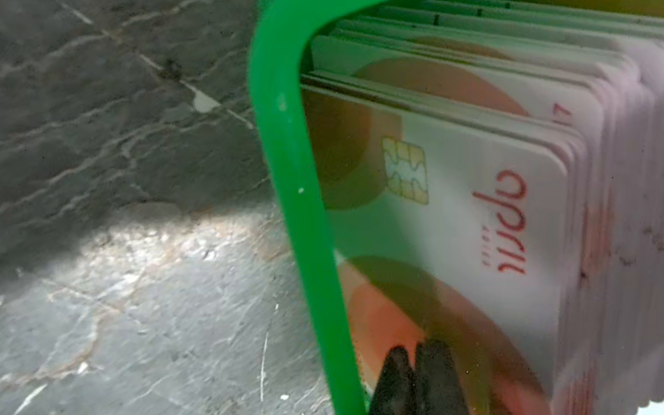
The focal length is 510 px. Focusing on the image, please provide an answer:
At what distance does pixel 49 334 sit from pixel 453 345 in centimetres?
7.5

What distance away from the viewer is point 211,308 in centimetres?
12.2

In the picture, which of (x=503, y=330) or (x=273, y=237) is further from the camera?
(x=273, y=237)

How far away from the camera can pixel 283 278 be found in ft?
0.41

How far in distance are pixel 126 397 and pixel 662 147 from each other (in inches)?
4.56

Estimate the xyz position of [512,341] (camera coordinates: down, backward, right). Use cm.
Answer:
(2.2, -9.3, 3.2)

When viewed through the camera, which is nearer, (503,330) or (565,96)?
(565,96)

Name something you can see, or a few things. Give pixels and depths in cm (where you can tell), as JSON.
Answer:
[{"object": "credit cards", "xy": [487, 198], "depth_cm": 7.7}, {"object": "small green tray", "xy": [299, 160]}]

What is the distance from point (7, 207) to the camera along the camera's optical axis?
0.10m

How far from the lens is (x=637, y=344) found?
104 mm

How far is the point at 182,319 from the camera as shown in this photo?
12.1 cm

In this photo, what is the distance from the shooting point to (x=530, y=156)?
0.07 metres

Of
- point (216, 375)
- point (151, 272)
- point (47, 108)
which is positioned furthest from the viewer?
point (216, 375)

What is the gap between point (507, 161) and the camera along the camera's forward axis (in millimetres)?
71

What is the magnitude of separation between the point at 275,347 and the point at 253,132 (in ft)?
0.18

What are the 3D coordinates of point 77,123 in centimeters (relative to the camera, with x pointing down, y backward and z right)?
(-1.4, -9.2, -4.1)

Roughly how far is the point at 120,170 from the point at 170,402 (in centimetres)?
5.6

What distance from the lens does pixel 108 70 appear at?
8.9cm
